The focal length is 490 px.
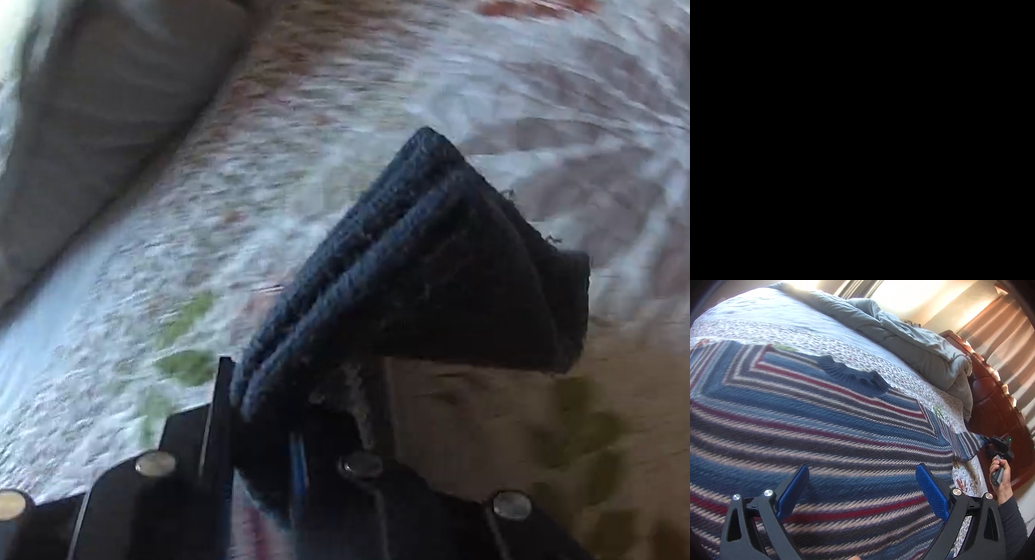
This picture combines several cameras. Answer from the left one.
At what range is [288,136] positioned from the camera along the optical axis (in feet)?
1.136

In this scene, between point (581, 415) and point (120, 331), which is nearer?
point (581, 415)

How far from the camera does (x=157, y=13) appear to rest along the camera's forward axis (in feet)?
1.272

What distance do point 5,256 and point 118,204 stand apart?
0.260m

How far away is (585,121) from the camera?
21.4 cm

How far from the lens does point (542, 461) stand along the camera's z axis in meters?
0.164

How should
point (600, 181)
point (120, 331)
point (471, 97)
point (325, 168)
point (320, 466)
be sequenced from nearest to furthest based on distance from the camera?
point (320, 466) → point (600, 181) → point (471, 97) → point (325, 168) → point (120, 331)

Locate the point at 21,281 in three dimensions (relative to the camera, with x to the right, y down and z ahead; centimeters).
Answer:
(-49.9, 0.6, 63.0)

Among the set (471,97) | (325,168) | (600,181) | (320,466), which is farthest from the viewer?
(325,168)

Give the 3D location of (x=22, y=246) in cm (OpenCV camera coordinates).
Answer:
(-45.5, -4.5, 57.6)

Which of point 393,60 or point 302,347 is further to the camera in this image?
point 393,60

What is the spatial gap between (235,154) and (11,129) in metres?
0.331

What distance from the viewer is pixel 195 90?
1.479 feet

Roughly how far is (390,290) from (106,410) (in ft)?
1.110

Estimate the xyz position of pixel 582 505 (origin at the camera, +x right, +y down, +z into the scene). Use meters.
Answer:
(0.090, 0.081, 0.148)

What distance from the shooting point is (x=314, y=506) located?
70 mm

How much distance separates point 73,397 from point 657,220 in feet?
1.481

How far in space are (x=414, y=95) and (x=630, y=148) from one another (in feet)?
0.468

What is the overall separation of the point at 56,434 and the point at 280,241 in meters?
0.289

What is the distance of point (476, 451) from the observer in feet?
0.590

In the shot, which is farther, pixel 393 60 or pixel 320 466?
pixel 393 60

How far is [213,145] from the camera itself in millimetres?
404

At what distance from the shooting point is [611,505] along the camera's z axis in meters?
0.142
